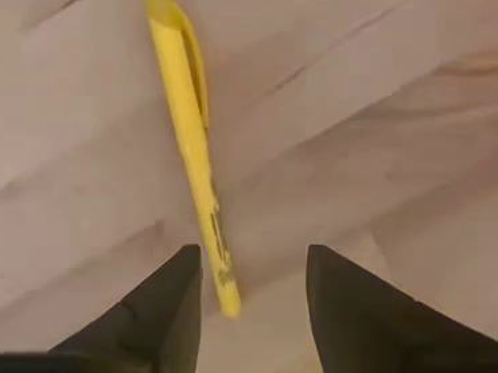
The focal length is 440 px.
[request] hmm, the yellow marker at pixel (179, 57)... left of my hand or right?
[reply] The answer is left.
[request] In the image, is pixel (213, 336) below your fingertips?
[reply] Yes.
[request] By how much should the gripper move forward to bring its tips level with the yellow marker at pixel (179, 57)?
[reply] Approx. 7.8cm.
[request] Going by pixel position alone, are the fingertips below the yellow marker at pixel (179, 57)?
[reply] Yes.
